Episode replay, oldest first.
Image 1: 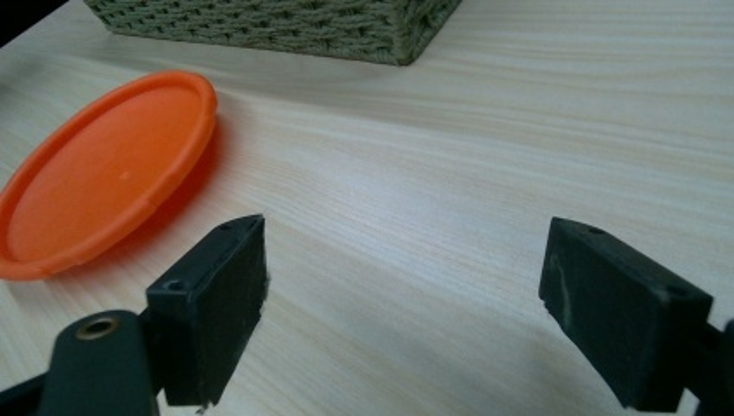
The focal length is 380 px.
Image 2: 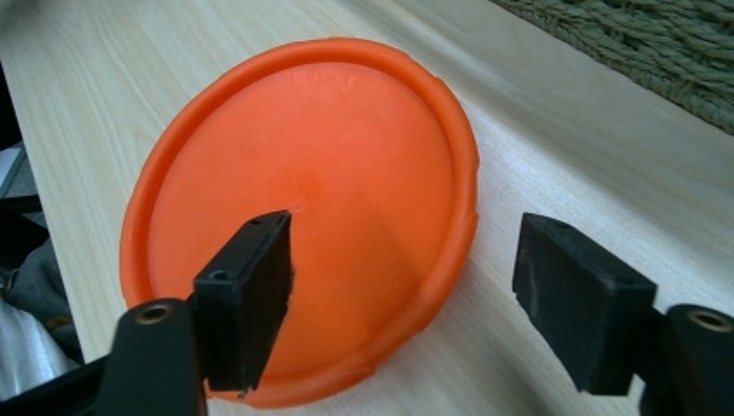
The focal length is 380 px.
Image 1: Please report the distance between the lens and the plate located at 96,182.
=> Approx. 23 centimetres
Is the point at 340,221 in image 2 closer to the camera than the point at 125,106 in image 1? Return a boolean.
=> True
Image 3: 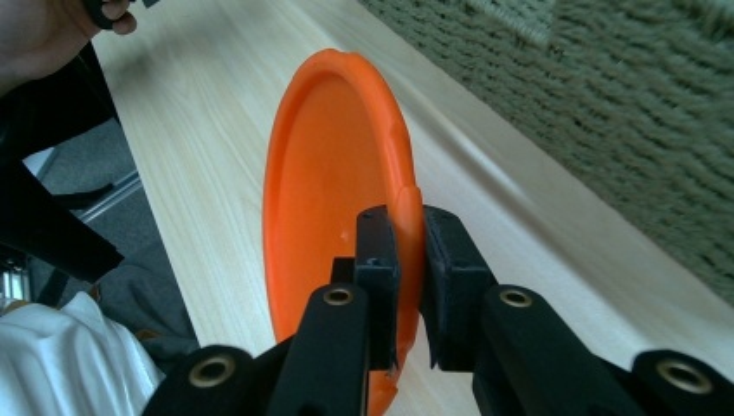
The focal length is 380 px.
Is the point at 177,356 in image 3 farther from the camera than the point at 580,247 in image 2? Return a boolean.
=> True
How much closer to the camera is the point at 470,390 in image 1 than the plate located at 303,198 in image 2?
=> 5 centimetres
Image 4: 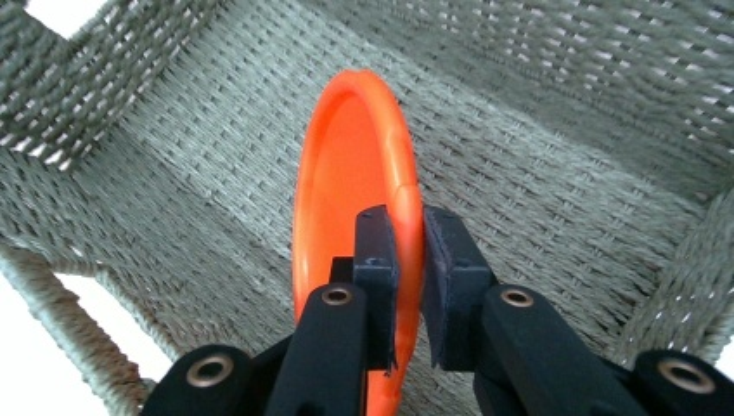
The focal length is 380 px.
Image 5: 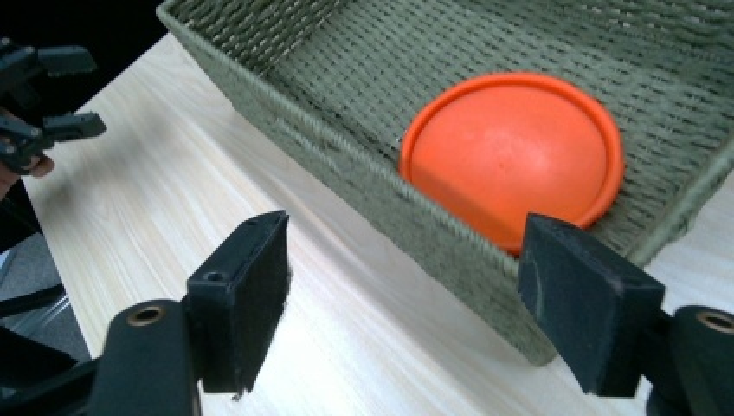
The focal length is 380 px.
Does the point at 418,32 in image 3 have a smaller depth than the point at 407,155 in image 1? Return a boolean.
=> False
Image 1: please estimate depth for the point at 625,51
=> Approx. 17 centimetres
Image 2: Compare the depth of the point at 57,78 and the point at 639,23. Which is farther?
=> The point at 57,78
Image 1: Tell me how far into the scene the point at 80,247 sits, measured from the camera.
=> Approx. 17 centimetres
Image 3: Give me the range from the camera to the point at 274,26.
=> Approx. 37 centimetres
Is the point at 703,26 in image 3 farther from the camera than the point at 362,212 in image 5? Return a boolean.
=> False
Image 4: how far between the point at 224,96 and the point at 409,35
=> Approx. 15 centimetres
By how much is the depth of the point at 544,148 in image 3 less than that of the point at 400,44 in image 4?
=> 4 centimetres
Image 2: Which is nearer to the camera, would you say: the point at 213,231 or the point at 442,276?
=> The point at 442,276
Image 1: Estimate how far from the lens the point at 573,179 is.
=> Approx. 14 centimetres
